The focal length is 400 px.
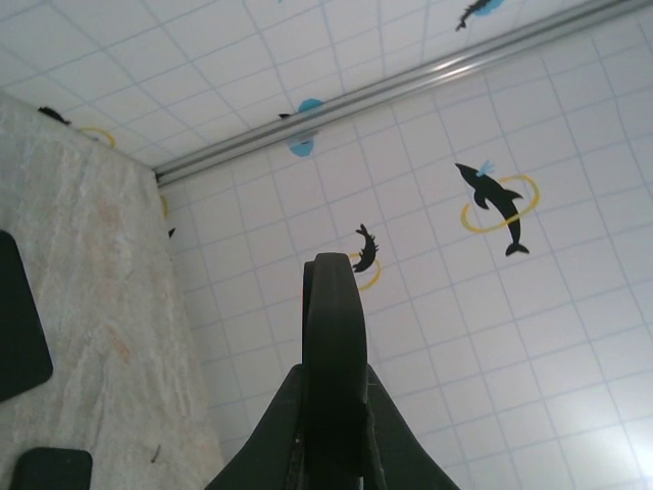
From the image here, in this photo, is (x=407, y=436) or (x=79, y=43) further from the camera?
(x=79, y=43)

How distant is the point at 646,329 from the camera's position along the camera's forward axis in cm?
62.5

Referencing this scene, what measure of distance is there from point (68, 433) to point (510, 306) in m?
0.628

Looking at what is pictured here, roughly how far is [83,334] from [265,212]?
37.9 centimetres

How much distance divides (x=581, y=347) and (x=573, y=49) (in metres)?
0.505

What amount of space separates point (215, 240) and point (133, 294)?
228 millimetres

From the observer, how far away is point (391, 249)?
702 mm

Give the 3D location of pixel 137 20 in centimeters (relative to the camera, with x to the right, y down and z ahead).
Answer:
(-20.5, -24.6, 43.1)

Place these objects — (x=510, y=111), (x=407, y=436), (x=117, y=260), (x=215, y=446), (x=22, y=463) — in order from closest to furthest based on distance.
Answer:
(x=407, y=436)
(x=22, y=463)
(x=117, y=260)
(x=215, y=446)
(x=510, y=111)

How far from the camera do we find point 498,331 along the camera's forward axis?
661 mm

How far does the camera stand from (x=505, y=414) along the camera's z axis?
646 millimetres

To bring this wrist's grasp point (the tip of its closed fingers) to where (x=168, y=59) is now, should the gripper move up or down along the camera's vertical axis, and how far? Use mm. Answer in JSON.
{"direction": "up", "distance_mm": 270}

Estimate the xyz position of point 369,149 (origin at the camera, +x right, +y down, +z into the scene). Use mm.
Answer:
(81, -177, 726)

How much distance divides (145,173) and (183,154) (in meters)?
0.085

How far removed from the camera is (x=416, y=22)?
579 millimetres

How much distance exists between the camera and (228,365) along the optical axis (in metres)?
0.727

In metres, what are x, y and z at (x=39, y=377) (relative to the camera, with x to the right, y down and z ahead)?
(-0.264, 0.120, 0.365)

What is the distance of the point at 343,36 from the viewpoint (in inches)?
22.01

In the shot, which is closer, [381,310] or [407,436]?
[407,436]

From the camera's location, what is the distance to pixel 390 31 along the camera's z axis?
1.901ft

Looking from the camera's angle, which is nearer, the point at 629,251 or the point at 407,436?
the point at 407,436

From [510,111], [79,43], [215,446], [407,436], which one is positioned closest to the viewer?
[407,436]

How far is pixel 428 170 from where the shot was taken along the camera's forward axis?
70.5 centimetres

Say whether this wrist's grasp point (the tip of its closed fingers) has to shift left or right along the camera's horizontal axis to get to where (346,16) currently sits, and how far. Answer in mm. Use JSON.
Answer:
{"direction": "right", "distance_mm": 26}

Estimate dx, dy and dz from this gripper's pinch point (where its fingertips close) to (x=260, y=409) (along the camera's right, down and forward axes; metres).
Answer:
(-0.117, 0.257, 0.614)

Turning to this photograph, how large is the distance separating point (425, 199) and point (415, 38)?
0.257 m

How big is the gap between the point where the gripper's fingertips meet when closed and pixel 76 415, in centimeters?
42.0
